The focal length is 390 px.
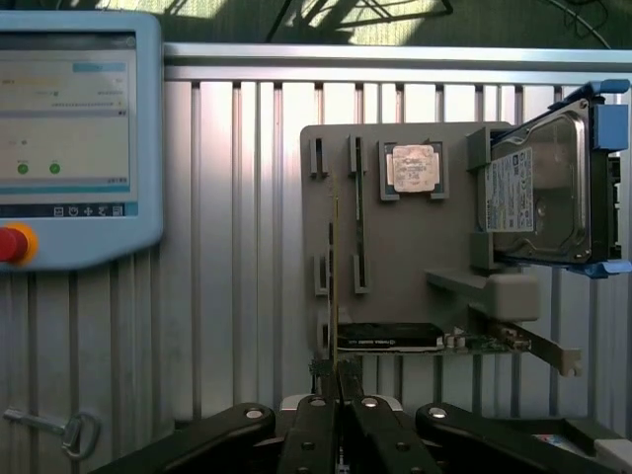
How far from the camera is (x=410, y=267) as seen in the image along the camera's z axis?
373 mm

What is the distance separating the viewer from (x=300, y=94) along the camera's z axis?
0.378 meters

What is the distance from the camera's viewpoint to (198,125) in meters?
0.376

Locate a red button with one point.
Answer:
(13, 244)

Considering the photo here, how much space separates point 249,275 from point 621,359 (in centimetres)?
38.5

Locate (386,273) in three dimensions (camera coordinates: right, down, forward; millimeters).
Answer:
(68, 30, 372)

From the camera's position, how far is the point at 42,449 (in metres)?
0.374

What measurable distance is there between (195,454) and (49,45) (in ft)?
1.306

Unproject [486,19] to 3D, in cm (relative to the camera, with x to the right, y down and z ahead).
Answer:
(54.0, -70.2, 121.2)

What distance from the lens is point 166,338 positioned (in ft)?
1.232

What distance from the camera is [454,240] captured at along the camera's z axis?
375mm

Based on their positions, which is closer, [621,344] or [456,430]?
[456,430]

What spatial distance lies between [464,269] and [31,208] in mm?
400

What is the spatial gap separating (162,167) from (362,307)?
0.225m

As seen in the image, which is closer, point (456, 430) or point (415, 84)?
point (456, 430)

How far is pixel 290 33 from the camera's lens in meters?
1.197

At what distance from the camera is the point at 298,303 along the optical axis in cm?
37.8

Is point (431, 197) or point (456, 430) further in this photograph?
point (431, 197)
